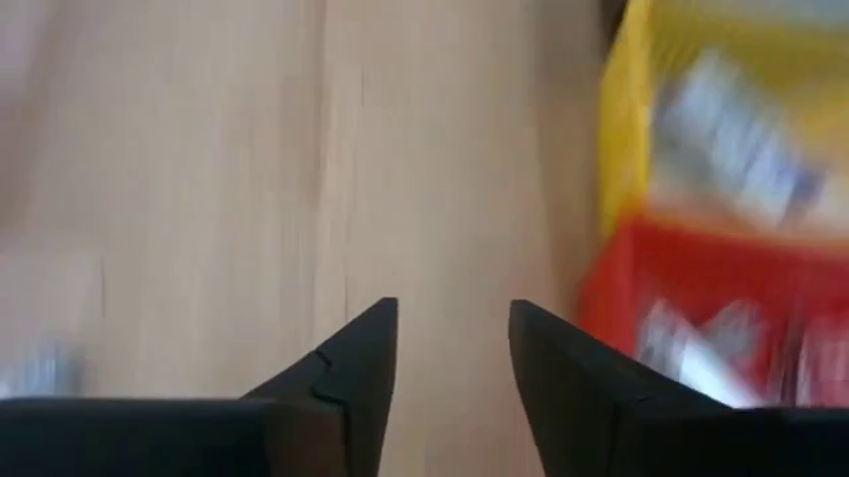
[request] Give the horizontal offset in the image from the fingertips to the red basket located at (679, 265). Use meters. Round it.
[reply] right by 0.09
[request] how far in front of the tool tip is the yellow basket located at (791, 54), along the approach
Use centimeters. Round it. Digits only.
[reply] 13
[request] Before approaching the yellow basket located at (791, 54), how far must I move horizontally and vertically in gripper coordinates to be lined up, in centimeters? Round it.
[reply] right by 17 and up by 7
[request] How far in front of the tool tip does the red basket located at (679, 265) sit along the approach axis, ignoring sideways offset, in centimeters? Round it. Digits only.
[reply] 6
